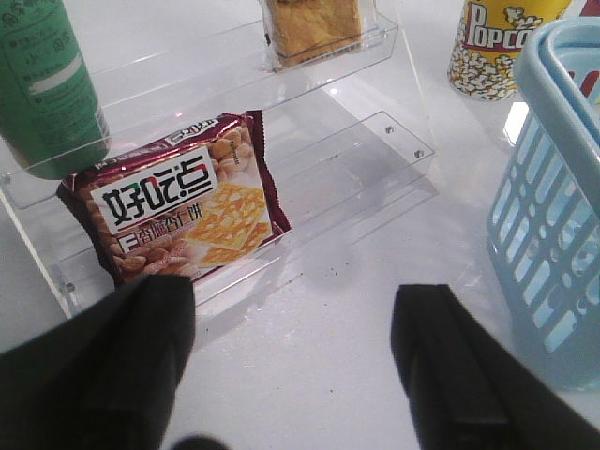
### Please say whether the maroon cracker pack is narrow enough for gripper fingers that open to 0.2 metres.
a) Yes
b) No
a

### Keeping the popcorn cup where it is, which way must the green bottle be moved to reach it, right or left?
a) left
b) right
b

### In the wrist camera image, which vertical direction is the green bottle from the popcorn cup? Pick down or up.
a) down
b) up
a

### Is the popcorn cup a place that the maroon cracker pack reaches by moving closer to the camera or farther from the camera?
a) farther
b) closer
a

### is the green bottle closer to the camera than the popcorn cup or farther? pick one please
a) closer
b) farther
a

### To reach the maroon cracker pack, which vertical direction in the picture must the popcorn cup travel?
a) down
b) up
a

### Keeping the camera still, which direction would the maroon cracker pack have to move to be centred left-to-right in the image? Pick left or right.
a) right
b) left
a

